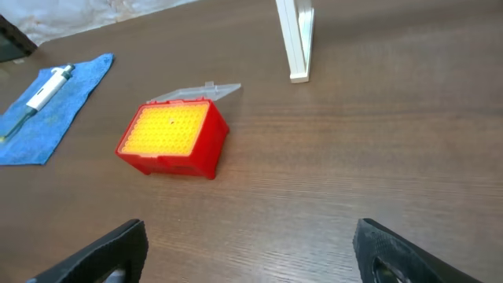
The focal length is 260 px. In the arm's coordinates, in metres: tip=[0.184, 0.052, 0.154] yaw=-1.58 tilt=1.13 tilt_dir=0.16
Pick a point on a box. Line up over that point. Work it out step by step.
Box: pixel (174, 140)
Spot straight below the gripper: (313, 279)
Gap right in the image ≈ -0.142 m
Gap up in the image ≈ 0.147 m
Image right, in the arm's axes = (cos(yaw), sin(yaw)) = (cos(-1.58), sin(-1.58)) = (-0.009, -1.000)
Image up, in the arm's axes = (-sin(yaw), cos(yaw)) = (1.000, -0.009)
Move = gap right · image right + gap up · image up = -0.142 · (-0.009, -1.000) + 0.147 · (1.000, -0.009) = (0.148, 0.141) m
New position = tip + move = (0.184, 0.052) + (0.148, 0.141) = (0.332, 0.193) m
Distance to move = √(0.148² + 0.141²) = 0.204 m
Lined up already (within 0.02 m)? 0.204 ≥ 0.02, so no
